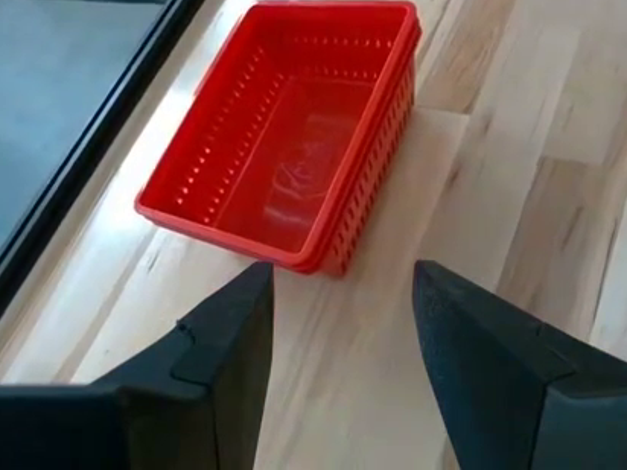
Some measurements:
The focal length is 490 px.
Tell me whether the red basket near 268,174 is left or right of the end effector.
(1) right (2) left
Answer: (2)
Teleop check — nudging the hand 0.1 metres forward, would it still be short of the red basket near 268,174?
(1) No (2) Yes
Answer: (2)
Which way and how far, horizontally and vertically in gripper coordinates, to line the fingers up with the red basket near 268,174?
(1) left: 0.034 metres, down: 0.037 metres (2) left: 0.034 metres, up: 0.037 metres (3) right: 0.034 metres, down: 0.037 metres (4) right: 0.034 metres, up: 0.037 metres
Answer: (1)
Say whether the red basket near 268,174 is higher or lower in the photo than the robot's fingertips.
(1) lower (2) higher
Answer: (2)
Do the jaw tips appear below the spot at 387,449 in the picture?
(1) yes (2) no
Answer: (2)
